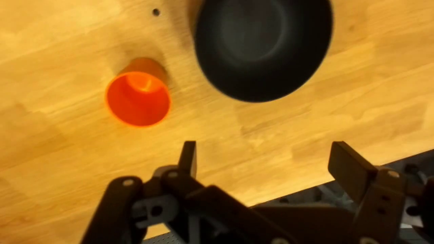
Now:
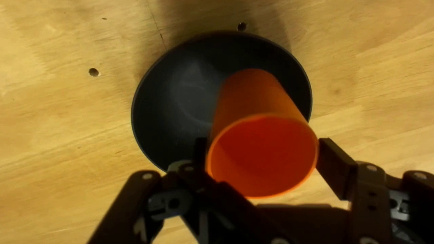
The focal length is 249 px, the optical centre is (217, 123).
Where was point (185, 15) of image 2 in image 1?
out of view
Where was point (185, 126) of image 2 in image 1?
[226, 61]
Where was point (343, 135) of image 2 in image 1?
[359, 72]
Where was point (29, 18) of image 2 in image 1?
out of view
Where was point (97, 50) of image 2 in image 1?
out of view
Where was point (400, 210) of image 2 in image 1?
on the gripper
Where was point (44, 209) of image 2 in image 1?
[104, 148]
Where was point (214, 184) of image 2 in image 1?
on the gripper
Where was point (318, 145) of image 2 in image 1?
on the gripper
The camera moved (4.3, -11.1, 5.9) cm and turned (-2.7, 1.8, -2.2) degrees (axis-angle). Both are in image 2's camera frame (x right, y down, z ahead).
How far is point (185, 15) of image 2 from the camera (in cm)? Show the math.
Match in image 1: out of view, so can't triangulate
Depth ≈ 23.4 cm
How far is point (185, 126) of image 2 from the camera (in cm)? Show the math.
Match in image 1: (226, 61)
Lens distortion: small
With the camera's turn undone = (226, 61) rotated by (2.7, -1.8, 2.2) degrees = (221, 49)
Shift in y = 49 - 126 = -77 px
Pixels from centre = 49 - 123 = -74 px
Depth = (focal length · move down - pixels from centre · move ahead) / shift = (249 · (-11.1) - (-74) · 5.9) / (-77) = (-2763.9 - (-436.6)) / (-77) = -2327.3 / (-77) = 30.2 cm
